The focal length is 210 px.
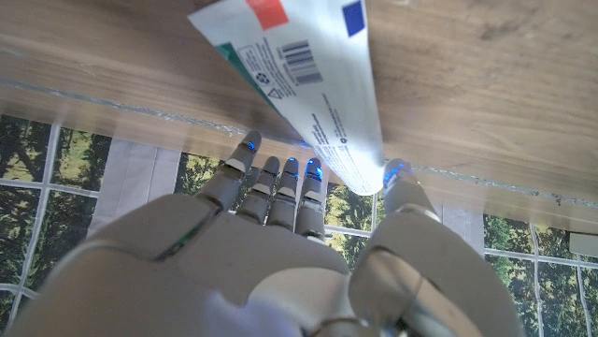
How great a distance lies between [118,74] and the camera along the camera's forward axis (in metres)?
0.137

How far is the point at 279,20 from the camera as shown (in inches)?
2.54

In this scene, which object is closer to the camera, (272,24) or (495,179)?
(272,24)

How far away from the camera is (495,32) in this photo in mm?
60

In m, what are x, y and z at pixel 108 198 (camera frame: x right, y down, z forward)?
(-0.411, 0.045, 0.444)

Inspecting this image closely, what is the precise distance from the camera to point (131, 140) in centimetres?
43.9

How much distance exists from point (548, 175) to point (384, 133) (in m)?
0.136

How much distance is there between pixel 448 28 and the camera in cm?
6.2

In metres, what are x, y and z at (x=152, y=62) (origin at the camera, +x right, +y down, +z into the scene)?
(-0.081, -0.057, 0.113)

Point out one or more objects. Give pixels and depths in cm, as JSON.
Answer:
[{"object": "toothpaste", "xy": [313, 80], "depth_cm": 8.0}]

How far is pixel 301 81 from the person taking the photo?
0.083 m

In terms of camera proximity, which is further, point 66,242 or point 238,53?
point 66,242

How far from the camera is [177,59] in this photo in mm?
106

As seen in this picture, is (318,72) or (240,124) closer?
(318,72)

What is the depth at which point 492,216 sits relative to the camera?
0.499 meters

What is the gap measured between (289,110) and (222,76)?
0.048m

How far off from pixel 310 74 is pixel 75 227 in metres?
0.613

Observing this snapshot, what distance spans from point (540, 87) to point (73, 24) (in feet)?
0.640
